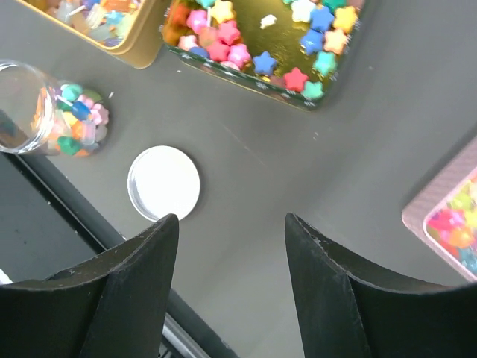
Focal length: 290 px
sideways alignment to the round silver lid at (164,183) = Left by 8.1 centimeters.
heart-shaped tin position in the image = No heart-shaped tin in this image.
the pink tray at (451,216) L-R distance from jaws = Right by 20.4 centimeters.
